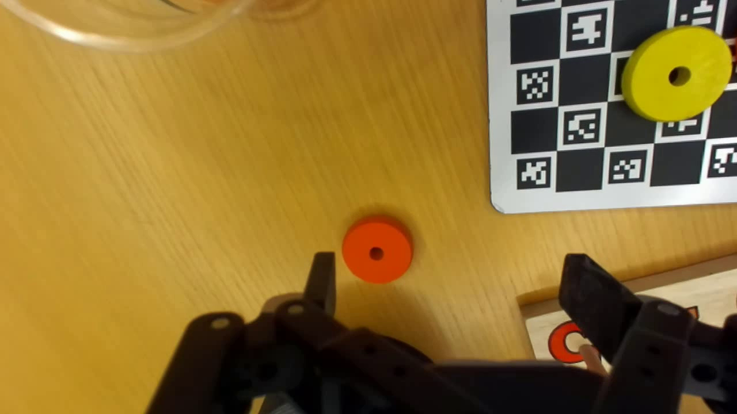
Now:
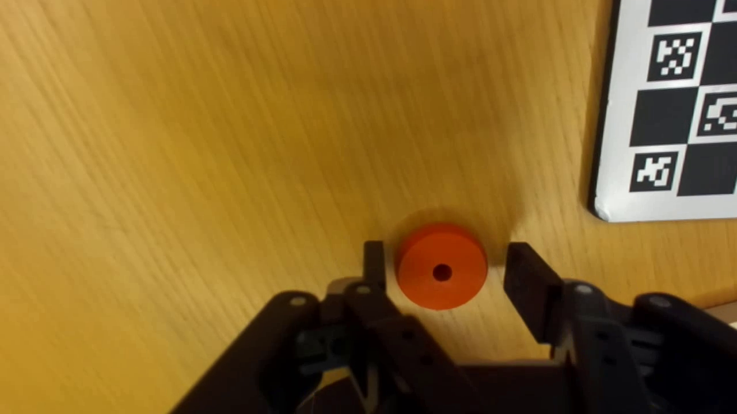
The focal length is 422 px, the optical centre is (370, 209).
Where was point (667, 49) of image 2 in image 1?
[528, 79]
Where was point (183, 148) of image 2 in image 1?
[188, 164]
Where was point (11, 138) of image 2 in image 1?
[76, 160]
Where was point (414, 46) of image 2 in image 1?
[343, 86]
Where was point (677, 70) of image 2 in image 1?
[539, 95]
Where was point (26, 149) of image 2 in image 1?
[86, 167]
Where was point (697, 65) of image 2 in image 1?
[554, 91]
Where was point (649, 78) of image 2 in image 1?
[518, 102]
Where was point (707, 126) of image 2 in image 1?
[570, 137]
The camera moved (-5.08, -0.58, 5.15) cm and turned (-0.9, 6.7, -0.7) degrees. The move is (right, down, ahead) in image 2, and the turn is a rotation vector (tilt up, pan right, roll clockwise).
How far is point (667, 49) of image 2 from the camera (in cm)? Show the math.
Same point in image 1: (528, 79)
Lens distortion: small
Without the rotation = (528, 79) rotated by (0.9, -6.7, 0.7) degrees = (476, 78)
Disparity in x = 476 − 667 = -191 px
Pixels from centre = 476 − 370 = 106 px
Depth = (focal length × move right − pixels from centre × move ahead) ÷ disparity = (422 × (-5.08) − 106 × 5.15) ÷ (-191) = (-2143.76 − 545.9) ÷ (-191) = -2689.66 ÷ (-191) = 14.1 cm
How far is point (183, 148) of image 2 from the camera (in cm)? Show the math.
Same point in image 1: (188, 164)
Lens distortion: small
Without the rotation = (188, 164) rotated by (0.9, -6.7, 0.7) degrees = (126, 152)
Disparity in x = 126 − 183 = -57 px
Pixels from centre = 126 − 370 = -244 px
Depth = (focal length × move right − pixels from centre × move ahead) ÷ disparity = (422 × (-5.08) − (-244) × 5.15) ÷ (-57) = (-2143.76 − (-1256.6)) ÷ (-57) = -887.16 ÷ (-57) = 15.6 cm
